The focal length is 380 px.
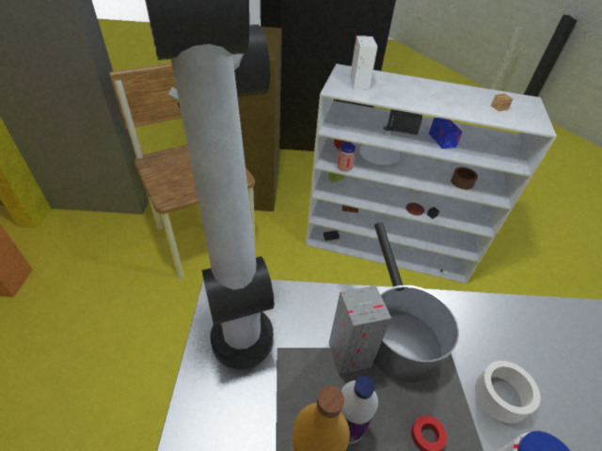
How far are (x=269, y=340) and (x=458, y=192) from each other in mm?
1174

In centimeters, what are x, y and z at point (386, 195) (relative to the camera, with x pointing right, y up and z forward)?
(41.1, 14.3, 181.8)

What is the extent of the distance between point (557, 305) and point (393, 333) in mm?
424

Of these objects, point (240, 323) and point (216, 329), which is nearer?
point (240, 323)

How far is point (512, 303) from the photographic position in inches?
35.55

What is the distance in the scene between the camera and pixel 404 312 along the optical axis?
86.2cm

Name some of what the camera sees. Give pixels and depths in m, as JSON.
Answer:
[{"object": "bottle", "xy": [322, 424], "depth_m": 0.445}, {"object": "pot", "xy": [413, 326], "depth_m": 0.837}]

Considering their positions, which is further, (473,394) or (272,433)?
(473,394)

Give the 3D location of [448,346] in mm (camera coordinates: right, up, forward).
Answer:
(298, -245, 762)

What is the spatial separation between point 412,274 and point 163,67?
1496mm

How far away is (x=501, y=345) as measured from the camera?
82.1cm

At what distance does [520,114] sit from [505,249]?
93.3 cm

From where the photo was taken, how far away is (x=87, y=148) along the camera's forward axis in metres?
1.820

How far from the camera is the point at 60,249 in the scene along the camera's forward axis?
191.0 cm

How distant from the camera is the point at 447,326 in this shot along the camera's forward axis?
77.9 cm

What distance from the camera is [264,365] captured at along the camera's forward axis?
2.491ft

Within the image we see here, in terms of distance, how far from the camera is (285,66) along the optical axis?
225.2 centimetres

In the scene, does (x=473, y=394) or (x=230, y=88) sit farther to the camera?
(x=473, y=394)
